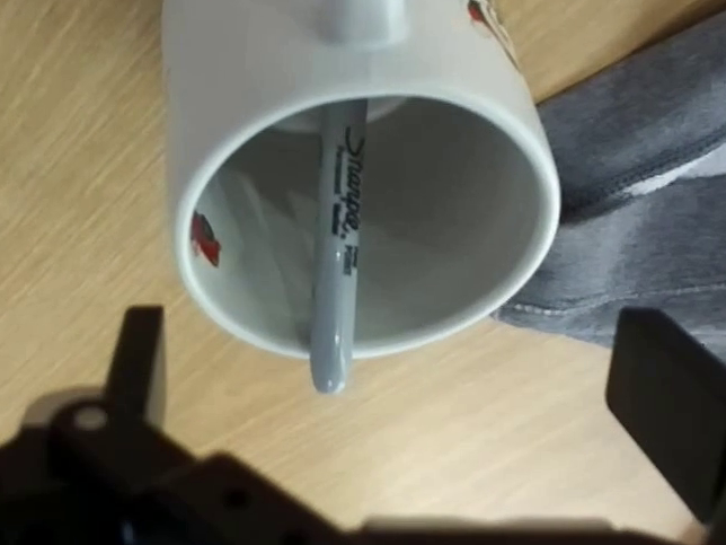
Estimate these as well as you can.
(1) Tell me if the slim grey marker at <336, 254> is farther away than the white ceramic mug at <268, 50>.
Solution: yes
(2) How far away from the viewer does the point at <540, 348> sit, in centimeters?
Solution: 41cm
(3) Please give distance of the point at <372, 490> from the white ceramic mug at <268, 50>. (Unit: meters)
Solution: 0.38m
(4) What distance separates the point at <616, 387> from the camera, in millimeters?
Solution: 169mm
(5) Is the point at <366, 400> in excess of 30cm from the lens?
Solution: yes
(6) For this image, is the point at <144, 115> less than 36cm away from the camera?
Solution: yes
